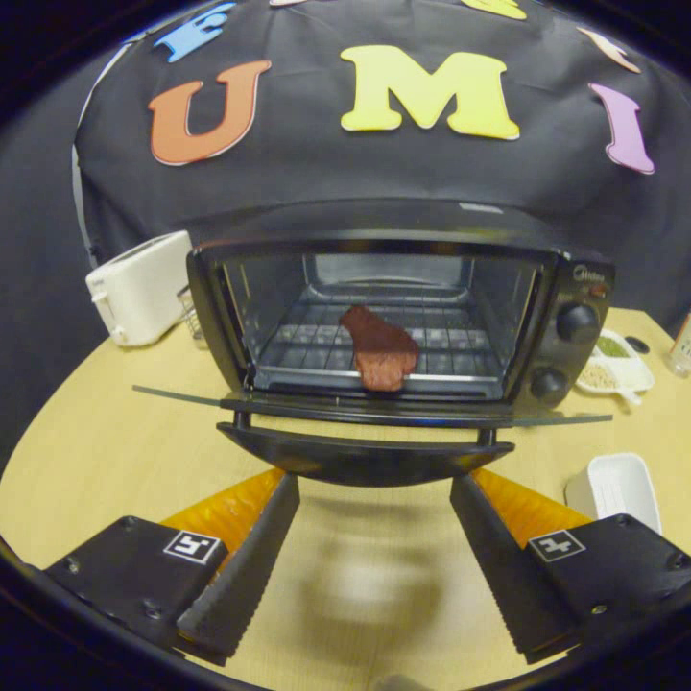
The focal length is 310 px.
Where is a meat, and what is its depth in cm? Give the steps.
Location: (383, 346)
Edges: (354, 355), (409, 336)
Apparent size = √((409 − 354)² + (355 − 336)²) = 58 px
Real size ≈ 5.6 cm
Distance from the camera = focal length × real size / apparent size = 310 × 5.6 / 58 = 29.9 cm
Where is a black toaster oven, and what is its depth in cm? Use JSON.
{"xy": [464, 272], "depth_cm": 43.3}
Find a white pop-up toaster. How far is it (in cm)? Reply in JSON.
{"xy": [135, 284], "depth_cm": 34.8}
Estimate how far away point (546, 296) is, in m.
0.204
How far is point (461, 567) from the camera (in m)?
0.162
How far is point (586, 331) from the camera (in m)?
0.205
